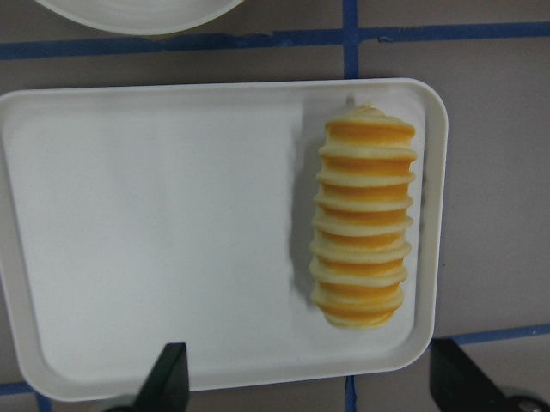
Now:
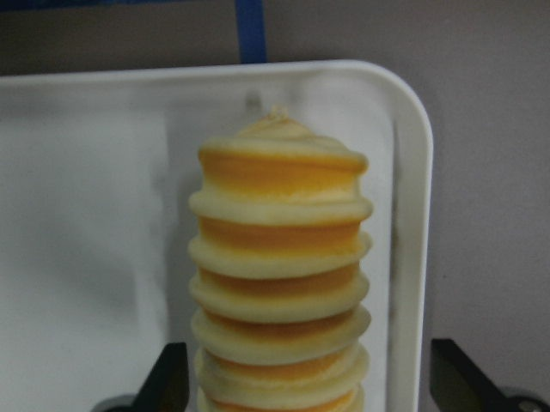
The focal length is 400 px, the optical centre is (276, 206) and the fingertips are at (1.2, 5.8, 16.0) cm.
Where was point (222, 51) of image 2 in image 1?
[335, 72]
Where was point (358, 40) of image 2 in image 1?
[408, 67]
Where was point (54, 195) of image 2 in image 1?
[240, 148]
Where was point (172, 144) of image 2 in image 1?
[304, 122]
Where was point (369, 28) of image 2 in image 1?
[414, 61]
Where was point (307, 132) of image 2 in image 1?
[384, 114]
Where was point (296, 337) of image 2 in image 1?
[377, 221]
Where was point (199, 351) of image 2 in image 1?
[316, 236]
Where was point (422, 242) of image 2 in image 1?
[441, 180]
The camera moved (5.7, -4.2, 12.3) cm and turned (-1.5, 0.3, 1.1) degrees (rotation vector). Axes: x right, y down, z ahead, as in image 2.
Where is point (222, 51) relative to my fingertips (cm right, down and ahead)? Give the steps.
Match in image 1: (335, 72)
Lens distortion: small
Without the rotation = (335, 72) rotated by (1.5, -0.3, -1.1) degrees = (331, 59)
Parallax in x = 331 - 222 = 109 px
Pixels from centre = 331 - 276 = 55 px
Depth = (focal length * move right - pixels from centre * move ahead) / parallax = (400 * 5.7 - 55 * 12.3) / 109 = (2280 - 676.5) / 109 = 1603.5 / 109 = 14.7 cm
Right of the camera = (x - centre x) * depth / focal length = (222 - 276) * 14.7 / 400 = -2.0 cm
Down from the camera = (y - centre y) * depth / focal length = (51 - 206) * 14.7 / 400 = -5.7 cm
From the fingertips = (right, down, depth) - fingertips = (-2.0, -5.7, 14.7) - (1.2, 5.8, 16.0) = (-3.2, -11.5, -1.3) cm
Between the fingers? no
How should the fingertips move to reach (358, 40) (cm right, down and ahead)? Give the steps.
Match in image 1: (408, 67)
Lens distortion: small
Without the rotation = (408, 67) rotated by (1.5, -0.3, -1.1) degrees = (404, 53)
Parallax in x = 404 - 358 = 46 px
Pixels from centre = 404 - 276 = 128 px
Depth = (focal length * move right - pixels from centre * move ahead) / parallax = (400 * 5.7 - 128 * 12.3) / 46 = (2280 - 1574.4) / 46 = 705.6 / 46 = 15.3 cm
Right of the camera = (x - centre x) * depth / focal length = (358 - 276) * 15.3 / 400 = 3.1 cm
Down from the camera = (y - centre y) * depth / focal length = (40 - 206) * 15.3 / 400 = -6.3 cm
From the fingertips = (right, down, depth) - fingertips = (3.1, -6.3, 15.3) - (1.2, 5.8, 16.0) = (1.9, -12.1, -0.7) cm
Between the fingers? no
